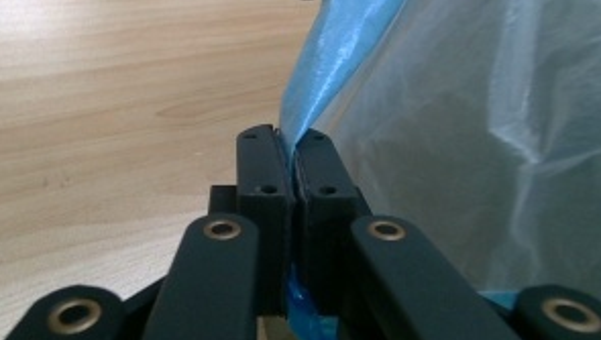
> Tell me the depth offset from the spot at (x=386, y=322) to the spot at (x=304, y=281).
1.0 in.
> Quick one: depth of the spot at (x=410, y=233)?
3.0 in.
> Depth estimate for the spot at (x=92, y=21), please.
11.9 in.
